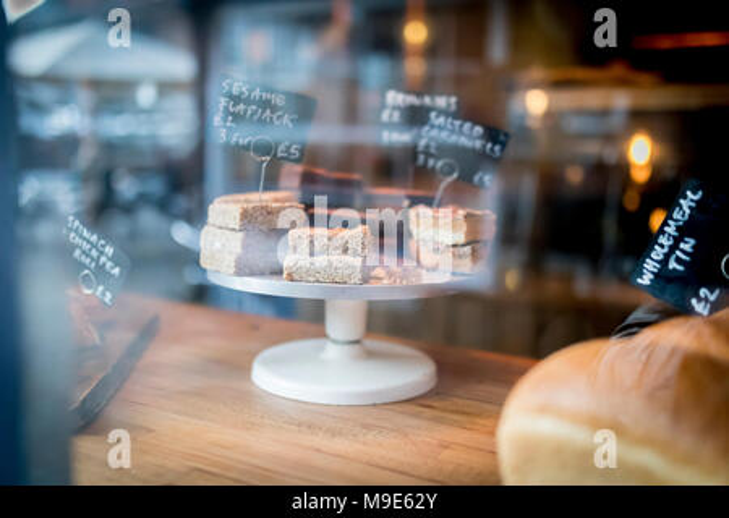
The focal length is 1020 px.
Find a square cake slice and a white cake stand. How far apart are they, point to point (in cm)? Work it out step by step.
Square cake slice: pixel (251, 209), depth ≈ 104.2 cm
White cake stand: pixel (344, 343), depth ≈ 107.7 cm
Offset across the image ≈ 16.8 cm
Depth offset = 107.7 − 104.2 = 3.5 cm
Distance = √(offset across the image² + depth offset²) = √(16.8² + 3.5²) = 17.2 cm
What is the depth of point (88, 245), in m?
1.022
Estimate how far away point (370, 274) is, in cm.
101.5
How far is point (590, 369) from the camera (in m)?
0.844
